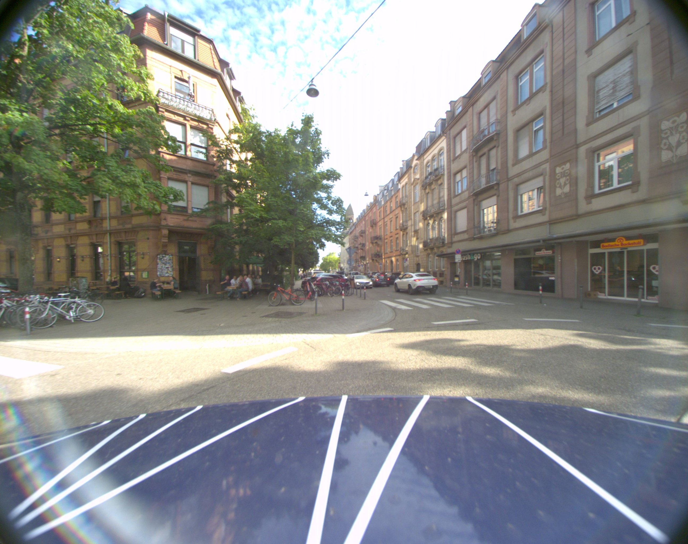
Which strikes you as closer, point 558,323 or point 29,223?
point 558,323

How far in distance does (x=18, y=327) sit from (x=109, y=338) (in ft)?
11.0

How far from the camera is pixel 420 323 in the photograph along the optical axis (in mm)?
8053

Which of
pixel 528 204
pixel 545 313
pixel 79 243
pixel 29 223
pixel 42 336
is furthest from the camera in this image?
pixel 79 243

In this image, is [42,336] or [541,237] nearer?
[42,336]

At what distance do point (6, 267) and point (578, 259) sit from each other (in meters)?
40.5

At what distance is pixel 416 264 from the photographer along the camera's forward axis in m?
32.0

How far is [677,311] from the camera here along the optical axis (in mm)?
8690

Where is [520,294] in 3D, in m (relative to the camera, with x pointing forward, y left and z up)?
(15.25, -11.07, -1.27)

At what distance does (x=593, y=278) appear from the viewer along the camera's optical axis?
475 inches

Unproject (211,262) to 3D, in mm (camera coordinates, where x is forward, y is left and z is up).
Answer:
(15323, 8455, 771)

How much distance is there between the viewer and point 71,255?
58.0 ft

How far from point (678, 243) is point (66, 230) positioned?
3334cm

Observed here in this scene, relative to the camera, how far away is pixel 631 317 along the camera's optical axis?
8.24 meters

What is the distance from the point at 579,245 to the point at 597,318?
18.4ft

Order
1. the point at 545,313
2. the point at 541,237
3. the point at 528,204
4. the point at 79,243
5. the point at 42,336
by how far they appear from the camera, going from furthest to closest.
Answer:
1. the point at 79,243
2. the point at 528,204
3. the point at 541,237
4. the point at 545,313
5. the point at 42,336

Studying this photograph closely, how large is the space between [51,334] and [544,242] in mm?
20324

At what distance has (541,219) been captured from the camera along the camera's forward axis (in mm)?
14053

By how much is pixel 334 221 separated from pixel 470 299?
29.8 ft

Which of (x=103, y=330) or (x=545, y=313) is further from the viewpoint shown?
(x=545, y=313)

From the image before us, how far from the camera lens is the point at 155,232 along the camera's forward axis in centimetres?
1511

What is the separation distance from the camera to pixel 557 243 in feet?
41.0

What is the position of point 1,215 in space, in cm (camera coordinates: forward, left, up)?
(1075, 1529, 264)
